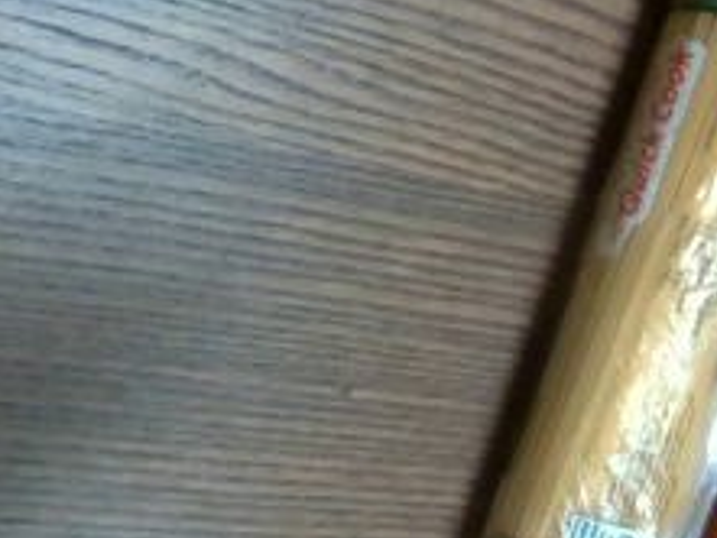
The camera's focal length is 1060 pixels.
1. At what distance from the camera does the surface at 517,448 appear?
257 millimeters
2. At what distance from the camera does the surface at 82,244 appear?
210 millimeters
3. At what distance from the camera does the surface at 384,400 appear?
249 millimeters
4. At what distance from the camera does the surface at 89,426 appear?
218 millimeters
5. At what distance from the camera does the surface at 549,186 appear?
258 millimeters
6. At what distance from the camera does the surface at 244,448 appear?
235 millimeters
